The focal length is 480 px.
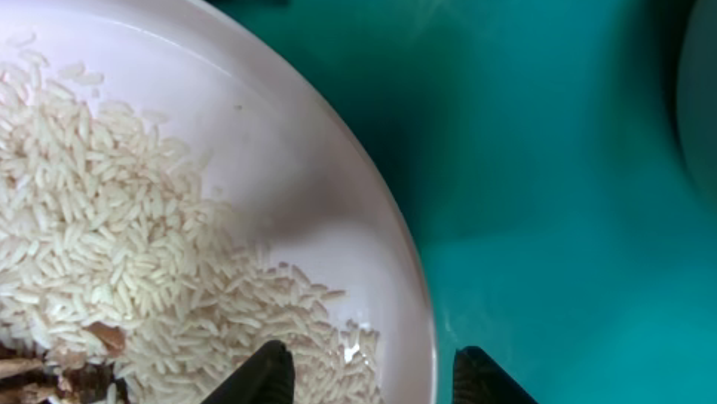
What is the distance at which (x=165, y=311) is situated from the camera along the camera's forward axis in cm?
11.8

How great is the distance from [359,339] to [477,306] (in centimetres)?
3.2

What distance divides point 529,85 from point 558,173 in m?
0.022

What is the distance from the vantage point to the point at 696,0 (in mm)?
101

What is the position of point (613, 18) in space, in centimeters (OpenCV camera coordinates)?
(5.7, -4.1, 10.5)

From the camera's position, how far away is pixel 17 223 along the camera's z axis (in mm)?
112

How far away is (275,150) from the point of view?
11.4cm

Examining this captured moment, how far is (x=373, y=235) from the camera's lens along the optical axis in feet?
0.383

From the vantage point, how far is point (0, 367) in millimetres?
109

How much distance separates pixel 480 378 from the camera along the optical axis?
7.7cm

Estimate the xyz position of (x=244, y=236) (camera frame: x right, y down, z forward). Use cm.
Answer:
(-2.8, 0.8, 11.9)

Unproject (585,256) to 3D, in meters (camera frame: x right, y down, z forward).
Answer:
(0.057, 0.014, 0.120)

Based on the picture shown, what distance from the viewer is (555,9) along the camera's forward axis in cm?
10.6

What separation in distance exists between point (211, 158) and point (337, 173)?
0.030m

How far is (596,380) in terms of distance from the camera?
0.422ft

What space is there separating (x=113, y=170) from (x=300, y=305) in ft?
0.179

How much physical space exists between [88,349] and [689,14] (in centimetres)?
15.8

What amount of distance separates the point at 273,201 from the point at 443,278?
0.154ft
